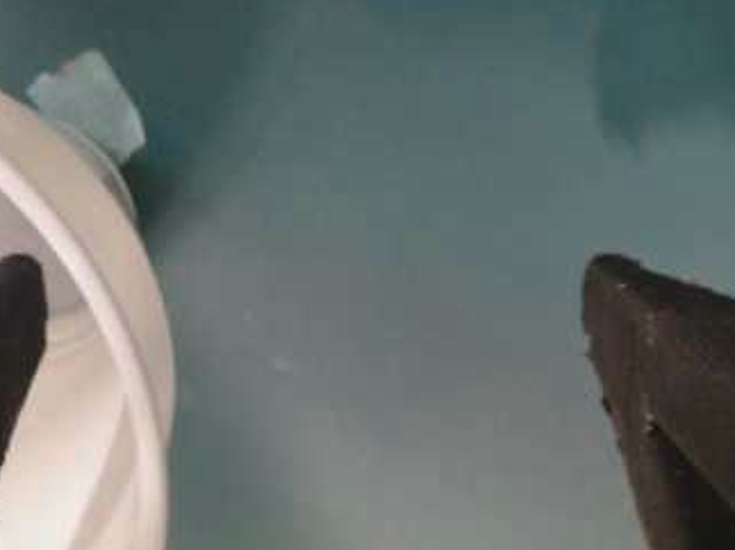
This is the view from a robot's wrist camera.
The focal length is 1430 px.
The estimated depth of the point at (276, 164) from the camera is 0.200 m.
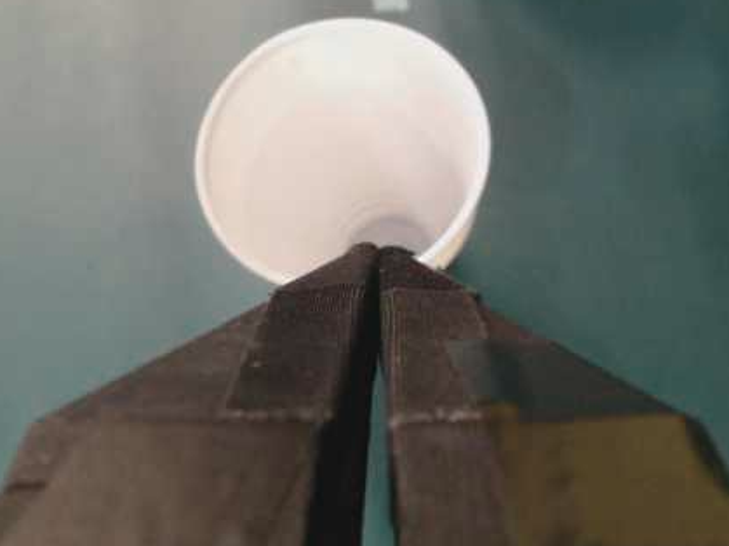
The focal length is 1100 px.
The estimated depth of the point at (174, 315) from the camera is 0.355 m.
